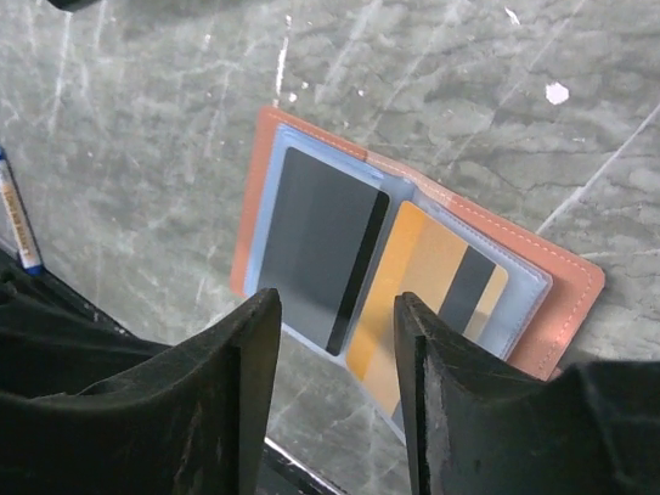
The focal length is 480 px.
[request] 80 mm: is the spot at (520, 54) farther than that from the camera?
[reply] Yes.
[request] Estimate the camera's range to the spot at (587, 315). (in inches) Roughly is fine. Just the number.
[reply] 7
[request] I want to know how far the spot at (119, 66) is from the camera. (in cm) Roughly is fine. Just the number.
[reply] 28
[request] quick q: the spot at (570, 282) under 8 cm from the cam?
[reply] No.
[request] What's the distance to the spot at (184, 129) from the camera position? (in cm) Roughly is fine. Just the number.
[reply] 26
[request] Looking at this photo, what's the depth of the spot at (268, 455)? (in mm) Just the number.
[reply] 294
